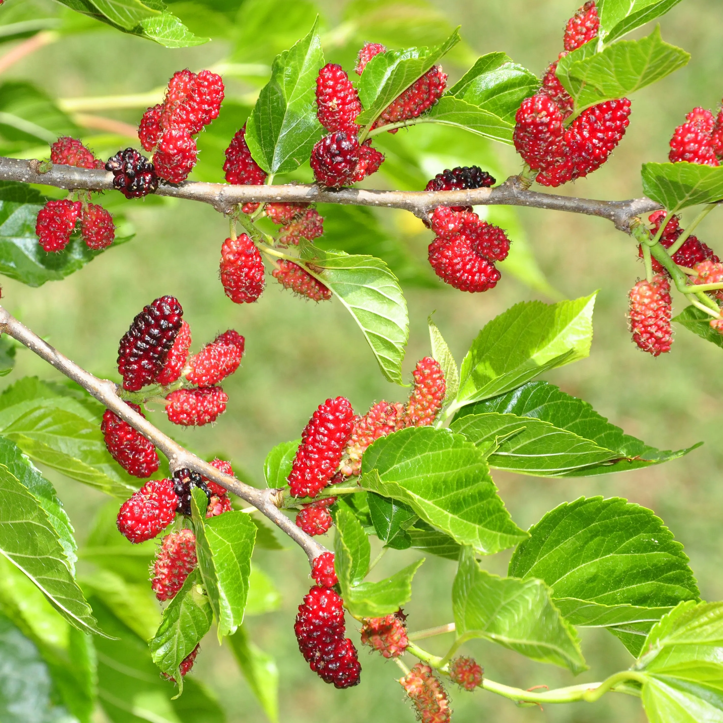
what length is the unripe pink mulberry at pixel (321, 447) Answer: Around 0.025 m.
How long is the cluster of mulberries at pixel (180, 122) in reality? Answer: Around 0.028 m.
